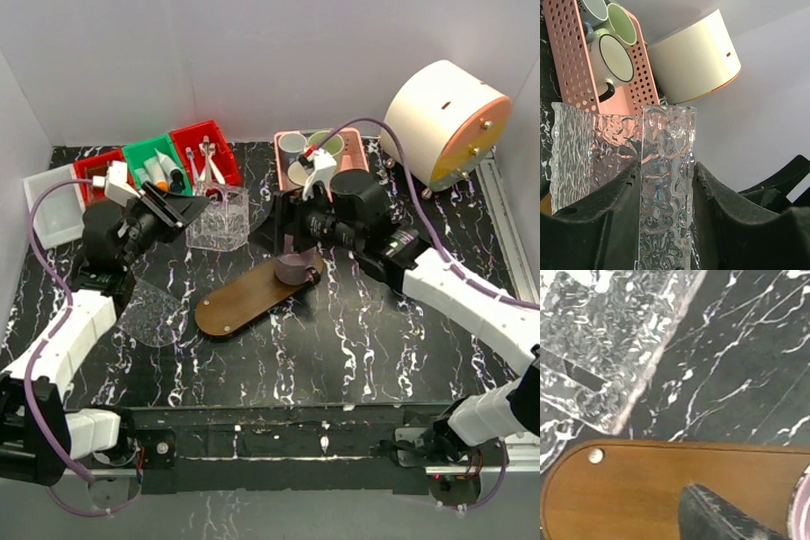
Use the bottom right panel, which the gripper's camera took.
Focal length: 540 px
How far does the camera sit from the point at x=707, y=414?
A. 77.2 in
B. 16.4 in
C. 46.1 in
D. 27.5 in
B. 16.4 in
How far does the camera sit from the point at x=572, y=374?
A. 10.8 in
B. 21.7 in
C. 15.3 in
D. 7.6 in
D. 7.6 in
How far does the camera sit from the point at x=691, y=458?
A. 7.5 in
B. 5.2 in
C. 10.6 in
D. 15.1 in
D. 15.1 in
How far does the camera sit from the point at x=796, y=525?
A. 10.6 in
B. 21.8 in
A. 10.6 in
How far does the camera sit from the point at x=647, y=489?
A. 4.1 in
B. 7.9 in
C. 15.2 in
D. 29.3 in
C. 15.2 in
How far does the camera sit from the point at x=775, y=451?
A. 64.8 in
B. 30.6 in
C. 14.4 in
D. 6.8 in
C. 14.4 in
